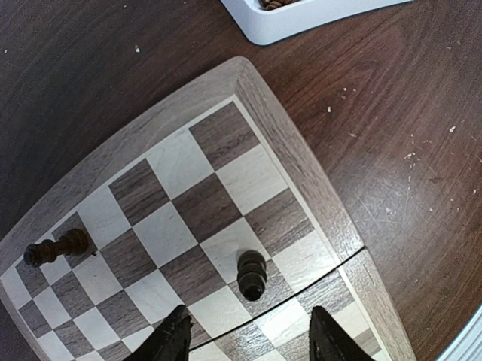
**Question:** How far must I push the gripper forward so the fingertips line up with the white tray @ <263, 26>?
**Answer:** approx. 10.7 centimeters

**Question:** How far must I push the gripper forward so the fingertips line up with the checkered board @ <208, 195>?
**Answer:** approx. 6.4 centimeters

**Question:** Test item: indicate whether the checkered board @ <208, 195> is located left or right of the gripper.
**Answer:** left

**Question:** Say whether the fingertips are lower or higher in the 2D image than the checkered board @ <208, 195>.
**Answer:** lower

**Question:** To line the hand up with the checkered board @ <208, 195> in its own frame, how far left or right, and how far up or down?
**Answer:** left by 2.4 centimeters, up by 2.4 centimeters

